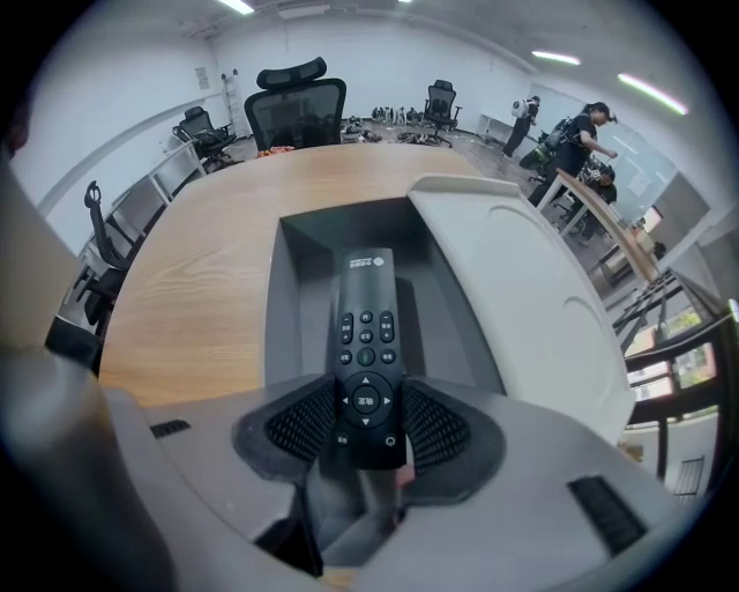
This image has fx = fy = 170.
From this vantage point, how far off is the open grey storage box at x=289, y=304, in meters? I'd say 0.132 m.
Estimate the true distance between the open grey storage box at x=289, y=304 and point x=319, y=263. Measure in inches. They're about 2.2 in apart.
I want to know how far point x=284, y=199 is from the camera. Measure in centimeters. Estimated at 23.9 cm.
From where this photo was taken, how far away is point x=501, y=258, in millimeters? The camera is 101 mm from point x=501, y=258.
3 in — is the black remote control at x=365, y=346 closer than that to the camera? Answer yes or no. no
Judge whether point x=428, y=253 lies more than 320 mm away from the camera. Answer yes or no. no
